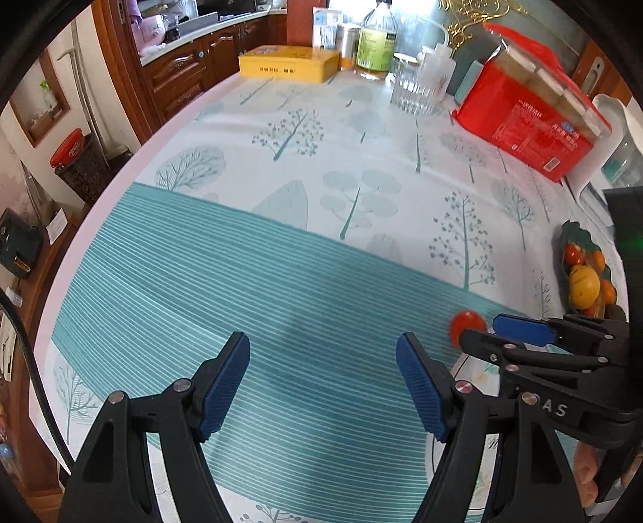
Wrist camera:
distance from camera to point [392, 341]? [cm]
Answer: Depth: 18.3 cm.
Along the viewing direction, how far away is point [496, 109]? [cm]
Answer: Close to 25.8 cm.
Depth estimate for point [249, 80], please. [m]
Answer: Somewhere near 0.357 m.
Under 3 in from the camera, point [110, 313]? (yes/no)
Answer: No.
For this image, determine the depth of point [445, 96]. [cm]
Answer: The camera is 39.5 cm from point [445, 96].
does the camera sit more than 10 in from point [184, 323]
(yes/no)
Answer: No.
